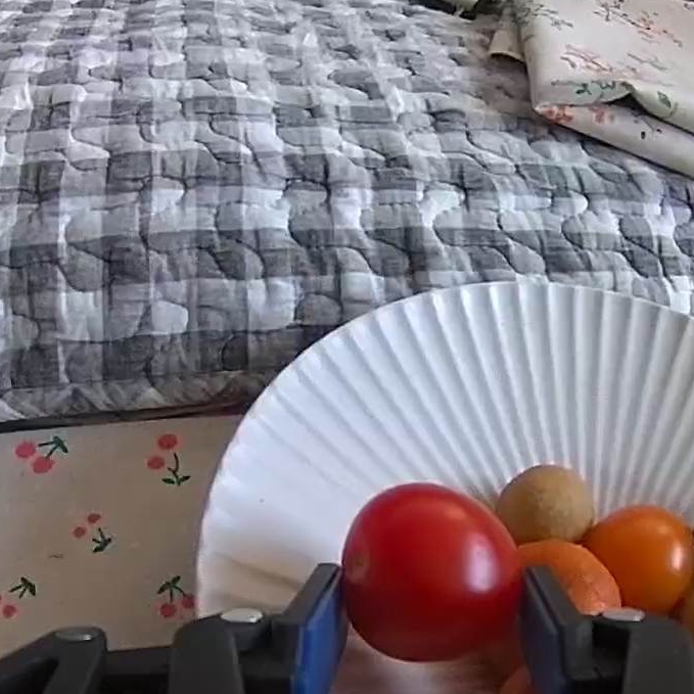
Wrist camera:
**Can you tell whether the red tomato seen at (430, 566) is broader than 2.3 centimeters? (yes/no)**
yes

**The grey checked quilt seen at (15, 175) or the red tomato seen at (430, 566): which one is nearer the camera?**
red tomato

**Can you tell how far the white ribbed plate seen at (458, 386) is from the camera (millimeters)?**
227

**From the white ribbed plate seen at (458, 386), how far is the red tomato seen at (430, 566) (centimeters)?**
9.7

